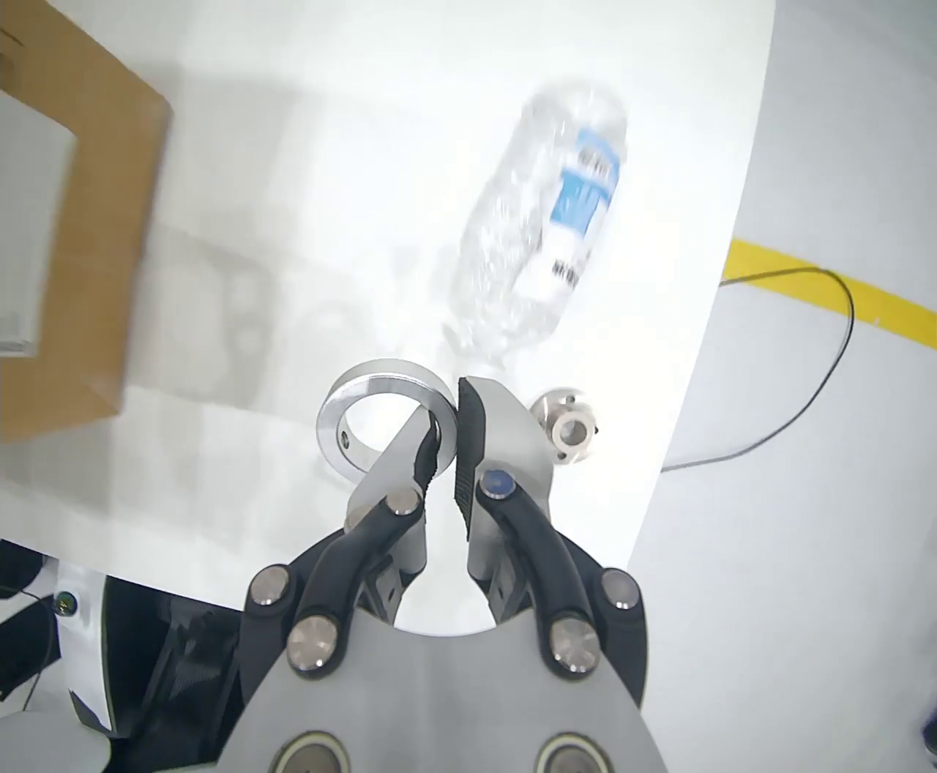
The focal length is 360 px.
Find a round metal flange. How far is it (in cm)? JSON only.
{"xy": [564, 414], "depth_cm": 25.1}
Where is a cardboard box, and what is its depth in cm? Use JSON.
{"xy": [86, 310], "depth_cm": 21.2}
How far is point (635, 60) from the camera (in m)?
0.236
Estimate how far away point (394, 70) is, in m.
0.235
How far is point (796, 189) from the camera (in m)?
0.847
